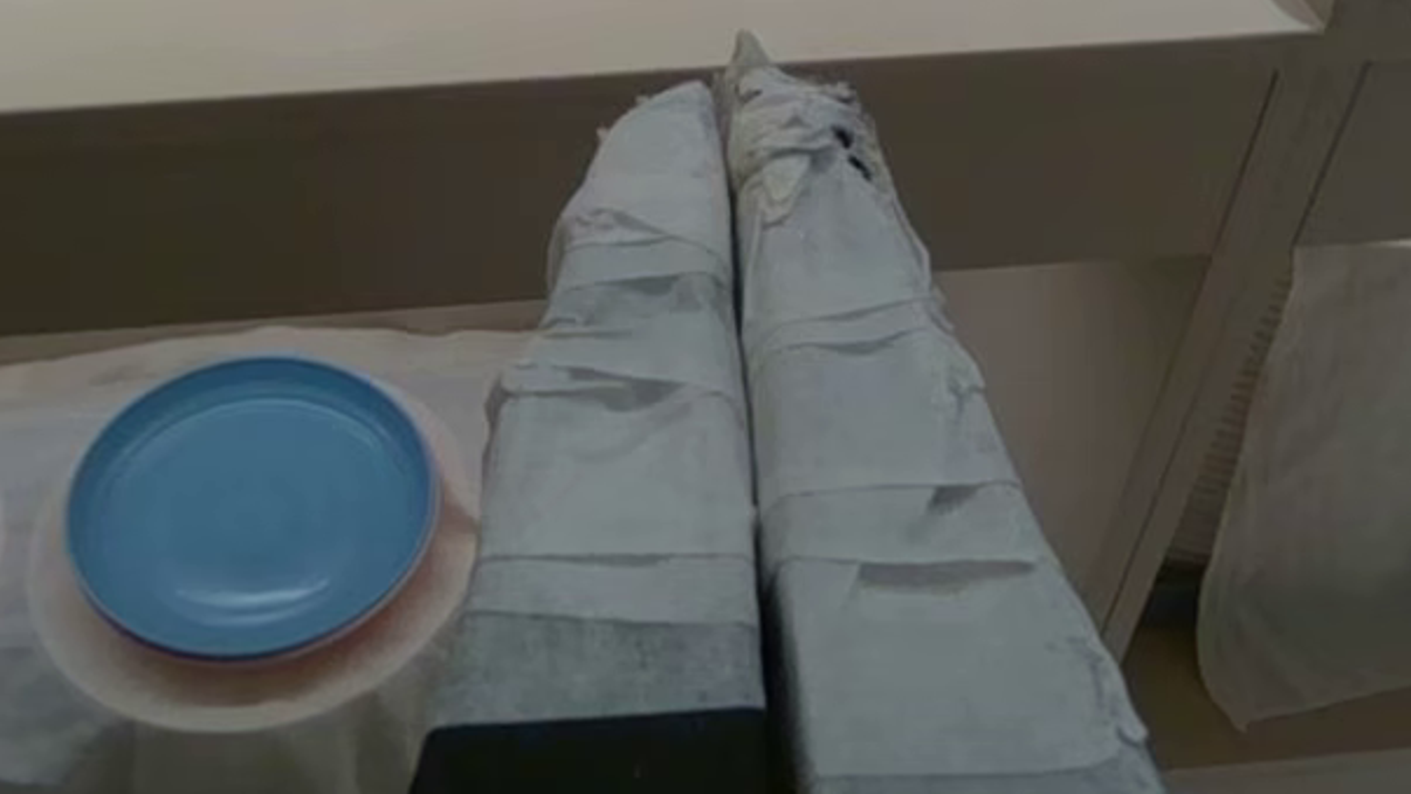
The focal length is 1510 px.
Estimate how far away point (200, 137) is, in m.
0.42
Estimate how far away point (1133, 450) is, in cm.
59.2
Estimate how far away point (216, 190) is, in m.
0.44
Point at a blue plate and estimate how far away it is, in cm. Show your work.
Location: (256, 481)
Endpoints: (76, 567), (427, 449)
Apparent span = sqrt((427 - 76)^2 + (567 - 449)^2) = 370 px
Real span ≈ 18.6 cm
Distance from the camera = focal length * real span / apparent span = 1510 * 18.6 / 370 = 75.9 cm
